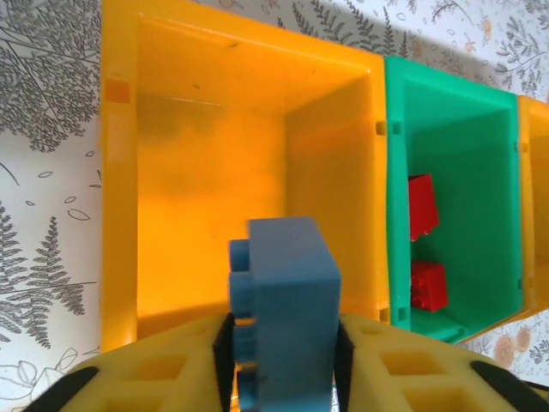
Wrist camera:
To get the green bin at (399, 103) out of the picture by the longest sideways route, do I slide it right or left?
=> Left
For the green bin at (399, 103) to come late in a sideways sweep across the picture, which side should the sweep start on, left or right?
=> Left
